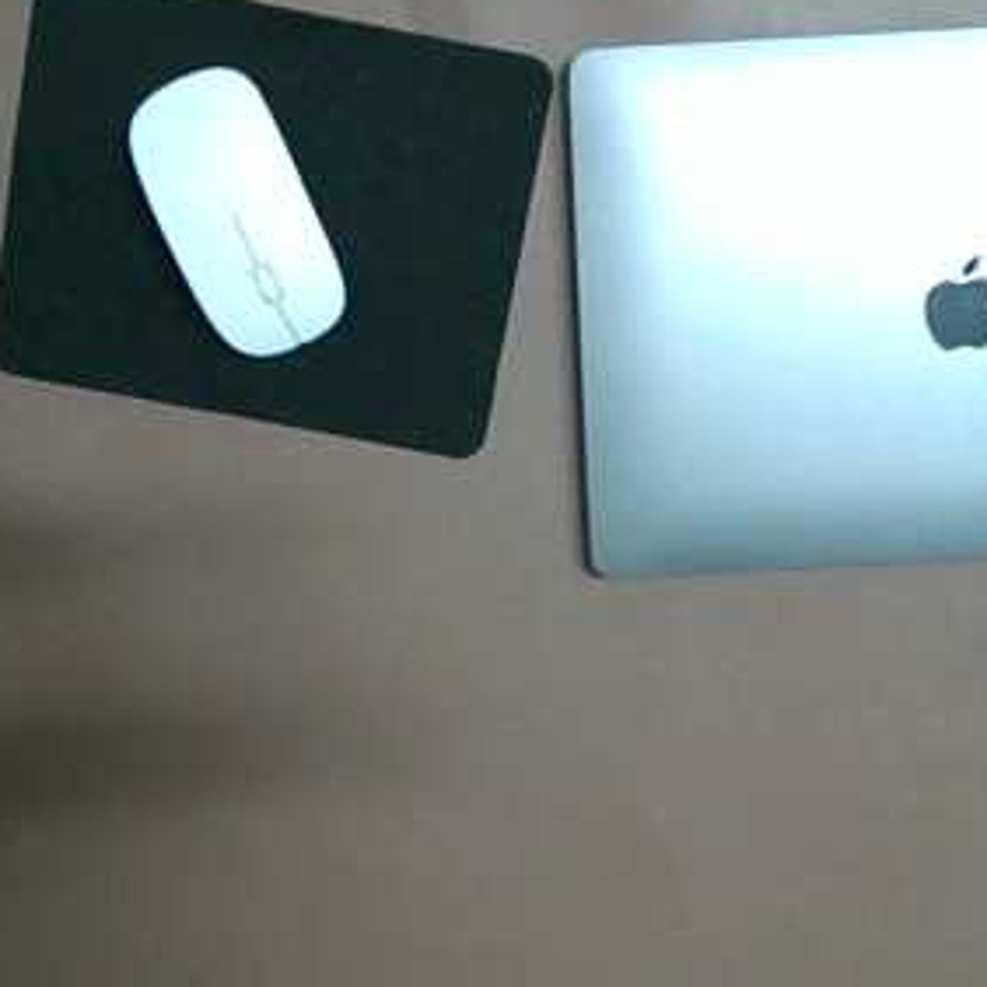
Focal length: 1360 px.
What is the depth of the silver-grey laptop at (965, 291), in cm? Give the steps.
Actual size ≈ 20.7 cm
Edge pixels: (952, 33), (979, 554)
Apparent size = √((979 − 952)² + (554 − 33)²) = 522 px
Distance from the camera = focal length × actual size ÷ apparent size = 1360 × 20.7 ÷ 522 = 53.9 cm
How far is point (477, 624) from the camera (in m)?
0.57
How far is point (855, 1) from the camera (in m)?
0.53
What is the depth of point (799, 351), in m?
0.54
